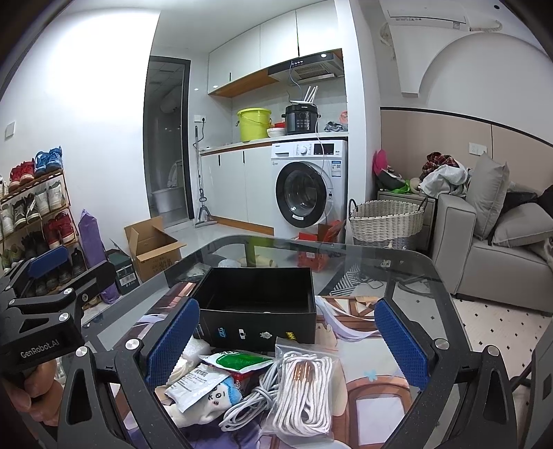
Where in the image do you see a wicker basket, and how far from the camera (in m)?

(385,221), 1.01 m

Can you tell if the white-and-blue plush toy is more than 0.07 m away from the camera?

Yep

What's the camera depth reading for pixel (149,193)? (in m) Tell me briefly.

Approximately 2.09 m.

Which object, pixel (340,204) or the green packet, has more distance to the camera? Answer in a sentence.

My answer is pixel (340,204).

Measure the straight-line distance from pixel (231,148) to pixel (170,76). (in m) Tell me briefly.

Straight line: 1.32 m.

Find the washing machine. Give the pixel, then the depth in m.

(308,187), 1.53 m

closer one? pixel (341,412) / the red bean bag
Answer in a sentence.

I don't see the red bean bag anywhere in the frame.

